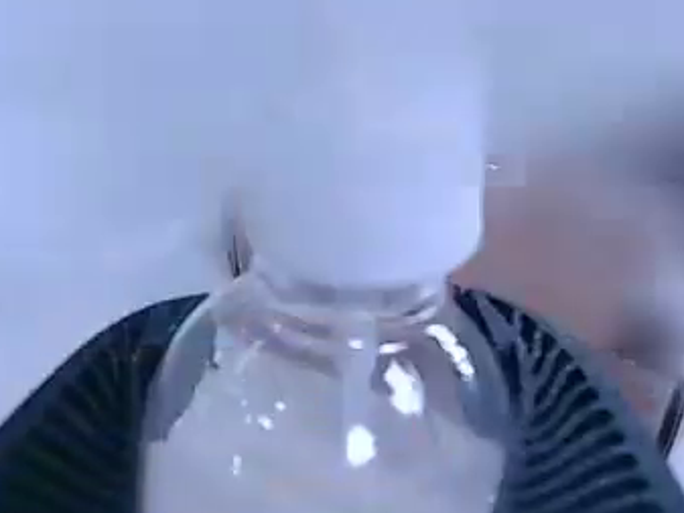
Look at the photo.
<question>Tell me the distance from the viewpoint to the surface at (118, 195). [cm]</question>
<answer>37.7 cm</answer>
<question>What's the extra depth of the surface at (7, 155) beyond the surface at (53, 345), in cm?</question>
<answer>8.7 cm</answer>
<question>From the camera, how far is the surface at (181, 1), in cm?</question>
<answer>51.5 cm</answer>
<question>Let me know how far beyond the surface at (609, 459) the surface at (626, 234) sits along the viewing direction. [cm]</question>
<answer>25.4 cm</answer>
